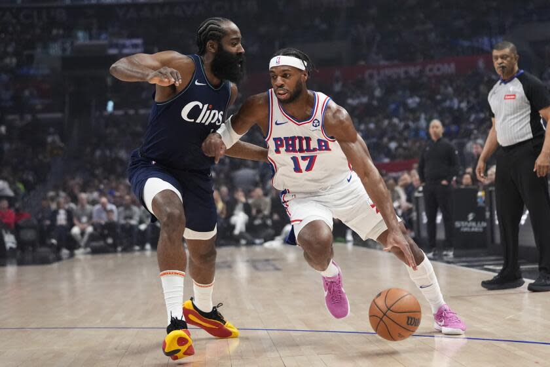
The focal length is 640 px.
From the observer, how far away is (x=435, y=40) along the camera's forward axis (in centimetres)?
2536

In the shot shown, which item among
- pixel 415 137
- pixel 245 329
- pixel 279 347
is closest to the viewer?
pixel 279 347

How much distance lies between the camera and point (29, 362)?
11.8ft

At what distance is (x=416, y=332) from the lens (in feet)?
13.2

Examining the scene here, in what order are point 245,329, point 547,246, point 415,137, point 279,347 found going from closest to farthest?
1. point 279,347
2. point 245,329
3. point 547,246
4. point 415,137

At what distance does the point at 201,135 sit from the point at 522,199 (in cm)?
320

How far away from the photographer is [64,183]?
1945cm

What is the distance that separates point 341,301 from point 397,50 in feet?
73.9

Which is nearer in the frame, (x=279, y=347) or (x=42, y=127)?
(x=279, y=347)

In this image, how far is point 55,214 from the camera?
14.6 meters

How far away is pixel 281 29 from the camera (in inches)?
1037

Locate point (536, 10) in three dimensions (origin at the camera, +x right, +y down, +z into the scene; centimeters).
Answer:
(971, -641, 2389)

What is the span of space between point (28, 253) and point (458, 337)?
10927 millimetres

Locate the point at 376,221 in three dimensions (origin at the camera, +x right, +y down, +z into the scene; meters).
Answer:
(0.65, 0.24, 4.11)

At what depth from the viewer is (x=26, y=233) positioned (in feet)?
44.7

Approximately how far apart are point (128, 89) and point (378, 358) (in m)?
23.4

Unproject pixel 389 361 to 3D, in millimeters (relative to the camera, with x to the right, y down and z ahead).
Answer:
(588, 910, 3295)

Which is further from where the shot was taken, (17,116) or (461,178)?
(17,116)

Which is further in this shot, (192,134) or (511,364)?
(192,134)

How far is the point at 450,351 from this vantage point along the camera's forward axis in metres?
3.43

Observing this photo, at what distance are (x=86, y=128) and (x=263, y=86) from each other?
7153 millimetres

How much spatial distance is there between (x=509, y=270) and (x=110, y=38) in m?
22.4

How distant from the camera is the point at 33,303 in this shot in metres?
6.40
